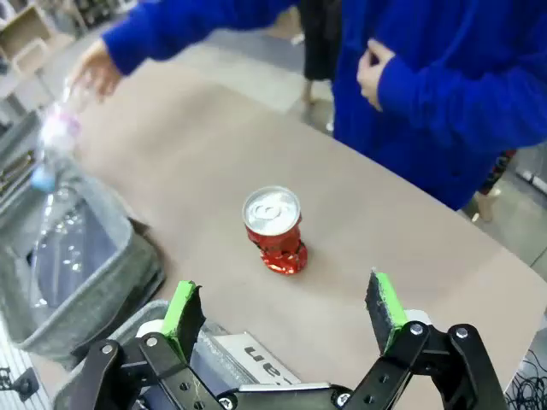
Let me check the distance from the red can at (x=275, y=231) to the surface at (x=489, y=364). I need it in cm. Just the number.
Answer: 20.9
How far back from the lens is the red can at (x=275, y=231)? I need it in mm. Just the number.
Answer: 269
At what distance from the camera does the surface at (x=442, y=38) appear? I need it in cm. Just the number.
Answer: 30.6
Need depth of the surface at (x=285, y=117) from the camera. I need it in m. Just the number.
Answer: 0.521
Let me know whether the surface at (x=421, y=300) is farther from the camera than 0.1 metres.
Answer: Yes
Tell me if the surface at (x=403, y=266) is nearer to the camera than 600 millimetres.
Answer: Yes
